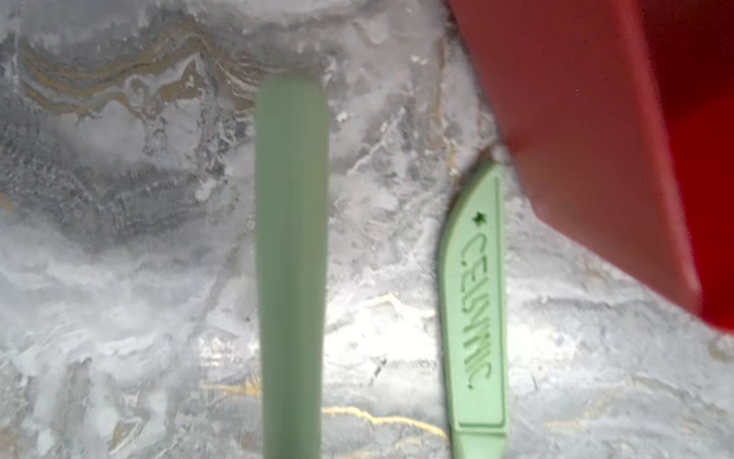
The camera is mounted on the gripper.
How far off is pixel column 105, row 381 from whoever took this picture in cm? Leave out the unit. 13.6
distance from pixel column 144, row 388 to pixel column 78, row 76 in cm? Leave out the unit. 9.6
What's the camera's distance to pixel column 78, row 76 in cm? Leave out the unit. 11.3
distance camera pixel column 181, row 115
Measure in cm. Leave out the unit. 12.0
